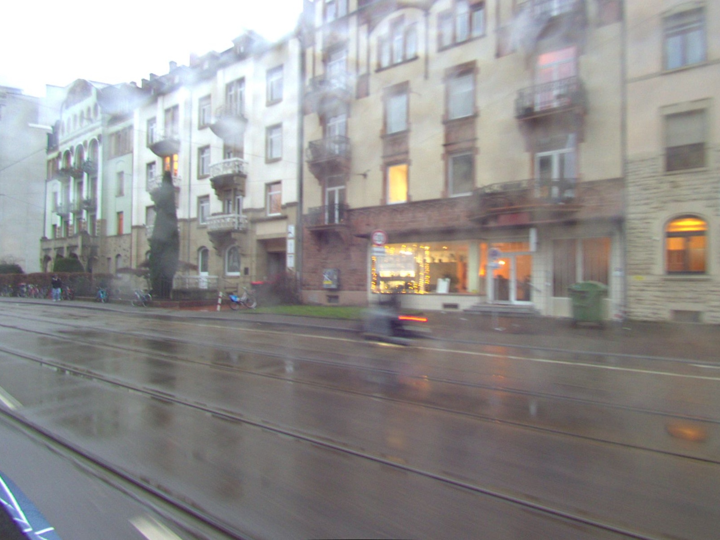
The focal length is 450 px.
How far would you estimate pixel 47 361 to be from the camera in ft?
26.4

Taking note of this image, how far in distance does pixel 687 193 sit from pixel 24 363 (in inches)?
741

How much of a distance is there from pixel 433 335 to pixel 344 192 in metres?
20.5

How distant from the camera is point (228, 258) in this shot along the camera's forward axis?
3022 cm

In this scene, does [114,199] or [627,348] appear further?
[114,199]

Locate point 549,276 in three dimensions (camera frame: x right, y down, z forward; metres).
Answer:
(7.60, 0.24, 17.91)

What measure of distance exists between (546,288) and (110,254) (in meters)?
37.5

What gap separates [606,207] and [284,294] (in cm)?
1585

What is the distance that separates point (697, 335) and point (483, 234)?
8.68 metres

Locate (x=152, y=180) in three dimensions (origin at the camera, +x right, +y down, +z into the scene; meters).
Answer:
(-15.93, -6.72, 34.68)

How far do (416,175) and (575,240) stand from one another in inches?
305

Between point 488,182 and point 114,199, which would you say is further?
point 114,199

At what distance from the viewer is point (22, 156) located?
60319 mm

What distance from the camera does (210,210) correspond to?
104ft

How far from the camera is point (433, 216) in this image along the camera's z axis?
68.5 feet

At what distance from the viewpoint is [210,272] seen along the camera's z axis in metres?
31.5

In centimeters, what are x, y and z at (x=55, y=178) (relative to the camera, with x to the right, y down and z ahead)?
(-3357, -977, 4978)

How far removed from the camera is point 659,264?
50.8 feet

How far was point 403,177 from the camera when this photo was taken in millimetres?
25509

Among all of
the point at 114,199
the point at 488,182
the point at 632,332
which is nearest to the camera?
the point at 632,332

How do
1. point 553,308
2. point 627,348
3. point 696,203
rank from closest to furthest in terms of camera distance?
point 627,348 < point 696,203 < point 553,308

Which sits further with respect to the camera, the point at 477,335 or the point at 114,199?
the point at 114,199

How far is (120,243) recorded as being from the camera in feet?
130
